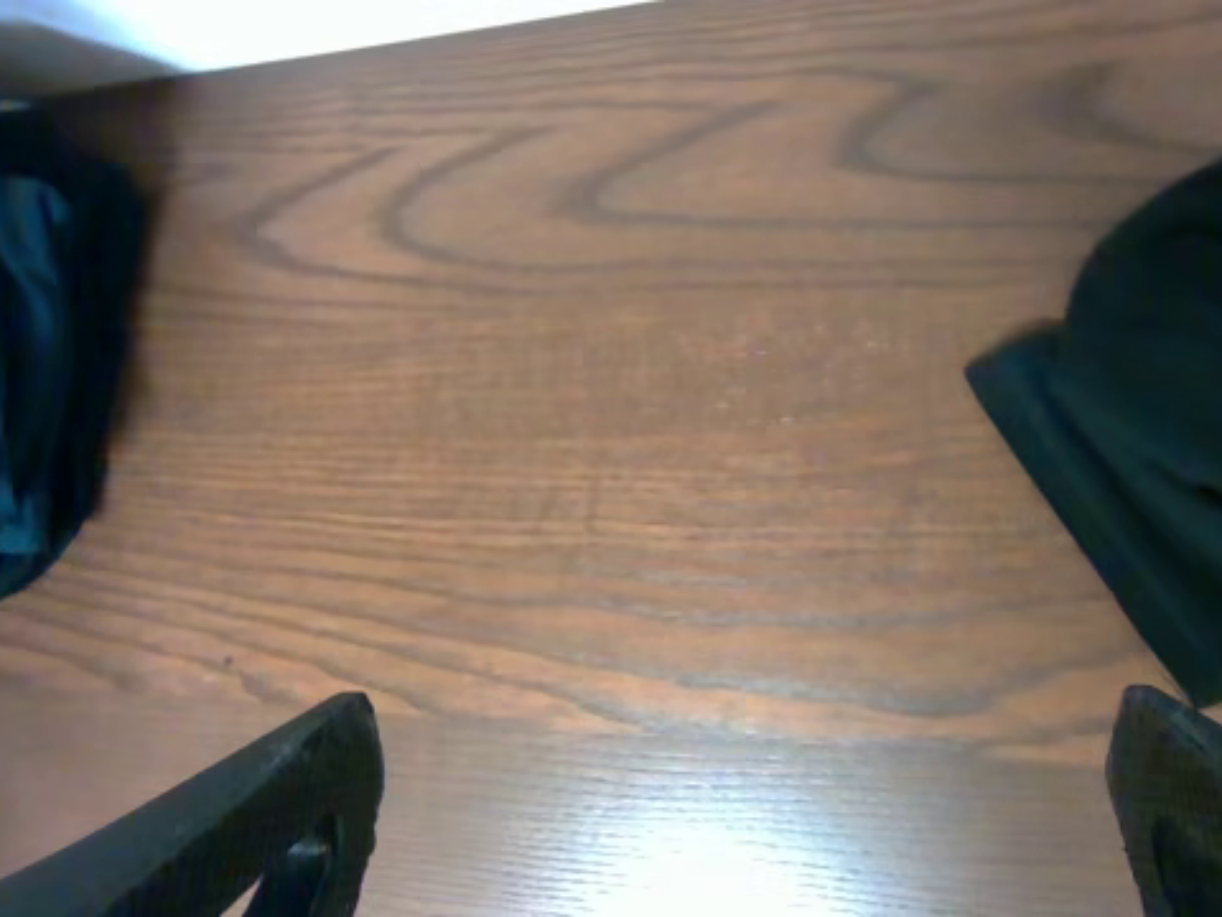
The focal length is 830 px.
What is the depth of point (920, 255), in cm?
35.9
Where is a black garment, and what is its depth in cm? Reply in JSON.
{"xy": [36, 212], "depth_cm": 40.1}
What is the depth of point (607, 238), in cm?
39.8
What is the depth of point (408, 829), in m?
0.369
